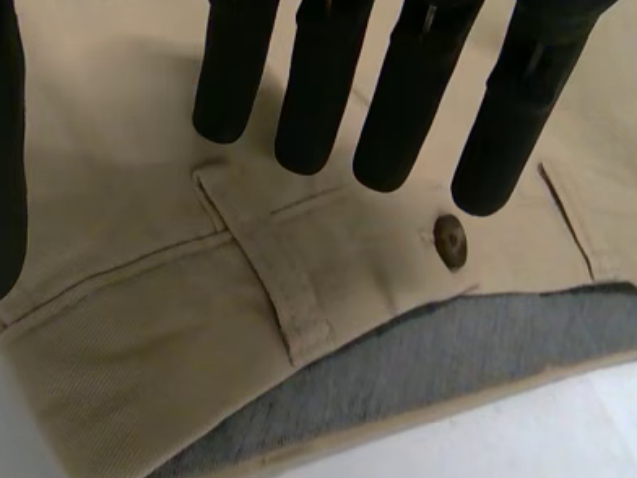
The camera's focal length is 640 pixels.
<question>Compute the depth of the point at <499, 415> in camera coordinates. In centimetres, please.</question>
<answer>21.9 centimetres.</answer>
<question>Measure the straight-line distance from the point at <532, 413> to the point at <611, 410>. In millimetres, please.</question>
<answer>40 millimetres.</answer>
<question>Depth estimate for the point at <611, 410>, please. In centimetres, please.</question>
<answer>24.6 centimetres.</answer>
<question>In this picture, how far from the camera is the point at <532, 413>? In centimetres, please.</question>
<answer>22.7 centimetres.</answer>
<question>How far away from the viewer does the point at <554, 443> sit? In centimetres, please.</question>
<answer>22.6 centimetres.</answer>
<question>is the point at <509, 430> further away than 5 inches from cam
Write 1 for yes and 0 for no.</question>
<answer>1</answer>
